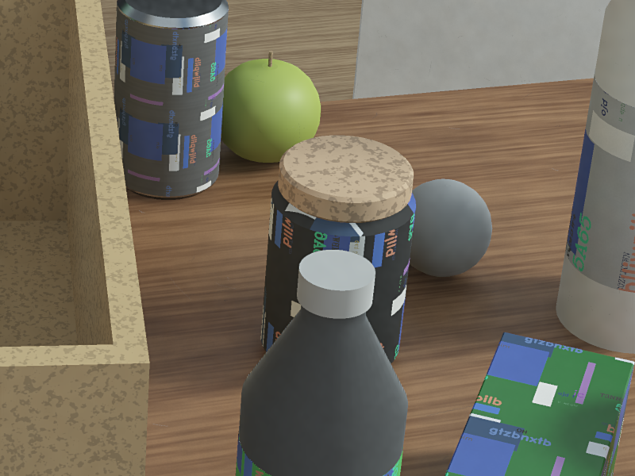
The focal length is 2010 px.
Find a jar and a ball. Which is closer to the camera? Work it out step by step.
Jar: at (343, 215), depth ≈ 101.5 cm
Ball: at (448, 228), depth ≈ 113.7 cm
Compare the depths: 101.5 < 113.7
Closer: jar
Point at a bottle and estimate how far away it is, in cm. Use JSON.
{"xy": [325, 384], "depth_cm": 78.7}
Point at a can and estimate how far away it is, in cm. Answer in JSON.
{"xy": [170, 94], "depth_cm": 118.2}
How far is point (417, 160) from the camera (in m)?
1.292
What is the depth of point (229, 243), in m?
1.187
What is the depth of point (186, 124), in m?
1.195
